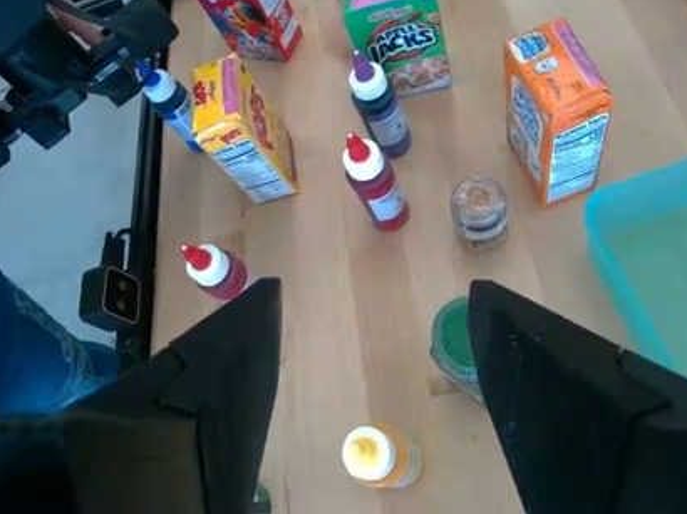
The estimated length of the yellow carton at <245, 126> is 5 inches.
The photo places the orange carton at <557, 111> at a depth of 13 inches.
